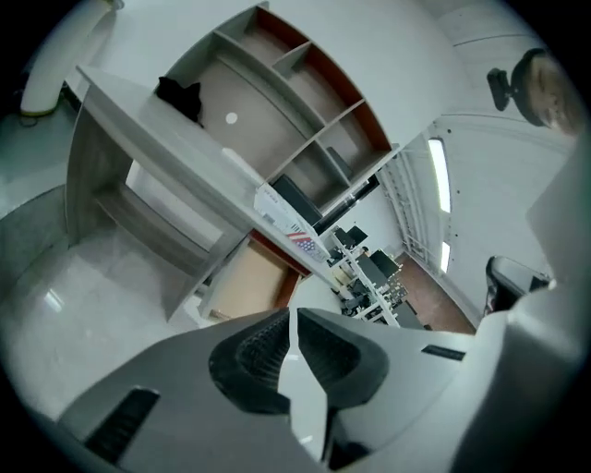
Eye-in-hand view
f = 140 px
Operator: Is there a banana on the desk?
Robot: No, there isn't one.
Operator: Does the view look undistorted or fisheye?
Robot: It is a fisheye view, with curved lines and dark corners.
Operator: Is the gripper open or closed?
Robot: Nearly closed, with a narrow gap.
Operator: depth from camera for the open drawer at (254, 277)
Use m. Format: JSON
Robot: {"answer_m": 0.345}
